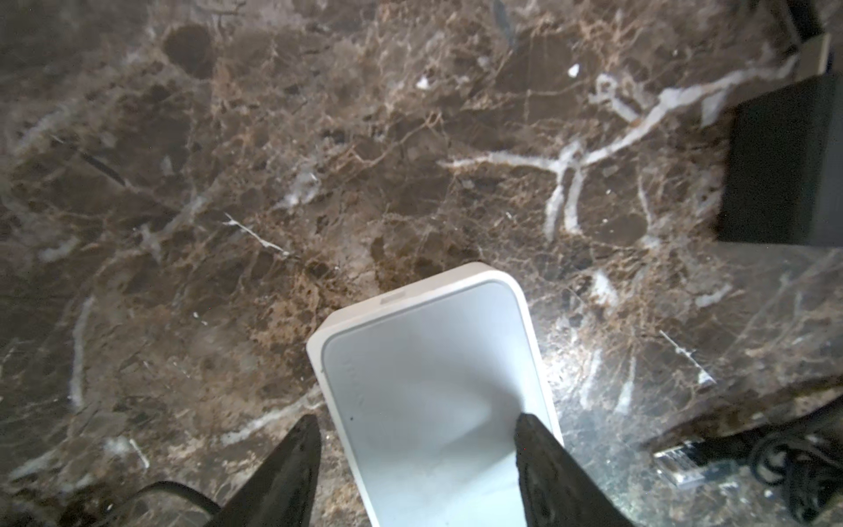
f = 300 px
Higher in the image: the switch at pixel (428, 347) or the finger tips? In the image, the switch at pixel (428, 347) appears higher than the finger tips.
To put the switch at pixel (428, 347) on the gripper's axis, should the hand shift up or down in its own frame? The gripper should go up.
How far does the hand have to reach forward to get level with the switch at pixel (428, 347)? 10 mm more.
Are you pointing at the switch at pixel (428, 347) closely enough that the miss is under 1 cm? No
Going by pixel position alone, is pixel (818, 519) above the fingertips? No.
